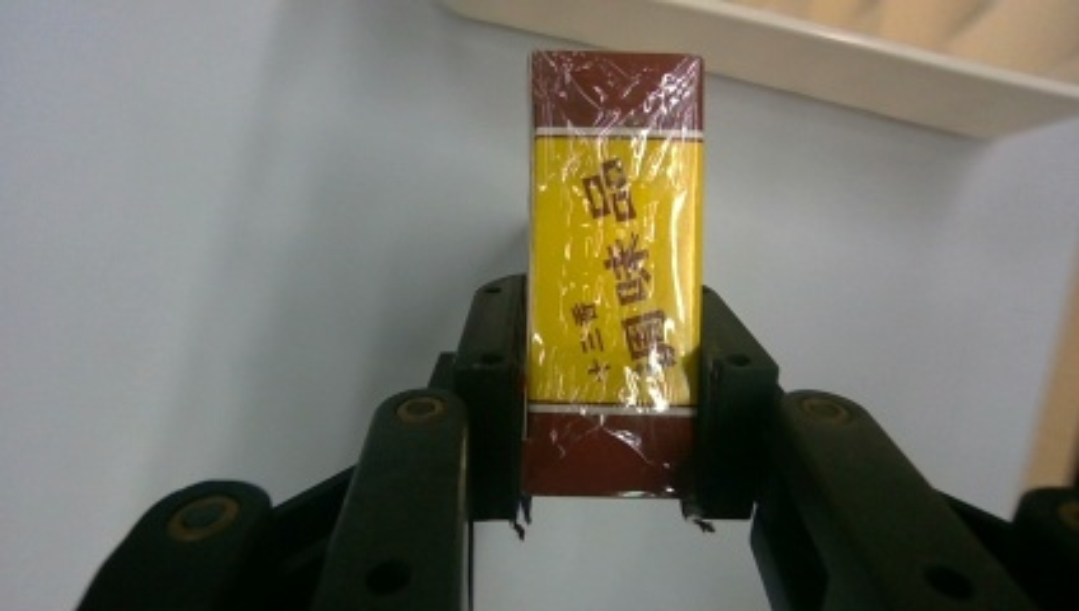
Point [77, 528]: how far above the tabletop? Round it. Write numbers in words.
Zero centimetres

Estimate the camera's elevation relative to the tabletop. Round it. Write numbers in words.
Twenty centimetres

